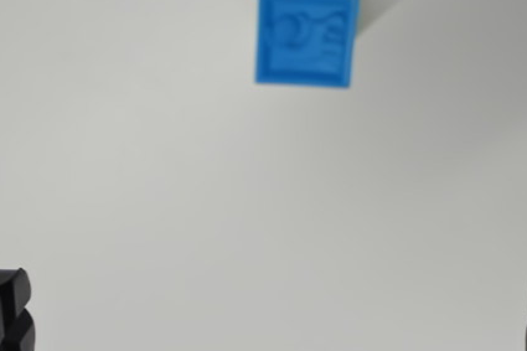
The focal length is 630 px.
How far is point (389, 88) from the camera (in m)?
0.46
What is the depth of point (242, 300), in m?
0.52
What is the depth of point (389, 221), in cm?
49.2
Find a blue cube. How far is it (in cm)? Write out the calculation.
Pixel: (306, 15)
Endpoints: (260, 29), (354, 35)
Apparent span = √((354 - 260)² + (35 - 29)²) = 94 px
Physical span ≈ 5.1 cm
Distance = focal length × physical span / apparent span = 630 × 5.1 / 94 = 34.2 cm
